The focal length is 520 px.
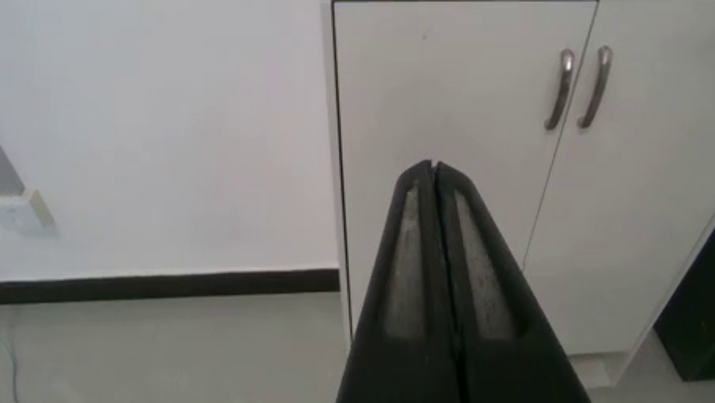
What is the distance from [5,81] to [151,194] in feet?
1.00

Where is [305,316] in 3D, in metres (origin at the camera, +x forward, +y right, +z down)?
(1.232, -0.120, 0.269)

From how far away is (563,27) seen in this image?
21.12 inches

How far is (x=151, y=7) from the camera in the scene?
82.8 cm

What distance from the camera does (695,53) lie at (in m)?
0.56

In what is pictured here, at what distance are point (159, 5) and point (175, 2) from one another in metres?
0.03

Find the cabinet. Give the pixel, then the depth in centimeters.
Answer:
(439, 69), 56.2 centimeters

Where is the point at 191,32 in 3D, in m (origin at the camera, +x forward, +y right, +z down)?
(0.855, -0.265, -0.271)

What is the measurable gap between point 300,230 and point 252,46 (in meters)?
0.43

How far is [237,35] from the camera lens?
2.818 feet

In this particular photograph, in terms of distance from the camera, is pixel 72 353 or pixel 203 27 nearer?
pixel 203 27

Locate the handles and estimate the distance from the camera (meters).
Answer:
(600,89), 0.577 meters

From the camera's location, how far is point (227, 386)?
3.680 ft

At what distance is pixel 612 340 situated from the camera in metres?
0.97

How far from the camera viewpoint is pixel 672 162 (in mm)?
671

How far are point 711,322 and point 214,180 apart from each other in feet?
3.37

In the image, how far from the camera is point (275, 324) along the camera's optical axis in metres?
1.22

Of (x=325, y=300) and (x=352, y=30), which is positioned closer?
(x=352, y=30)

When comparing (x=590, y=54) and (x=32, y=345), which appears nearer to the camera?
(x=590, y=54)
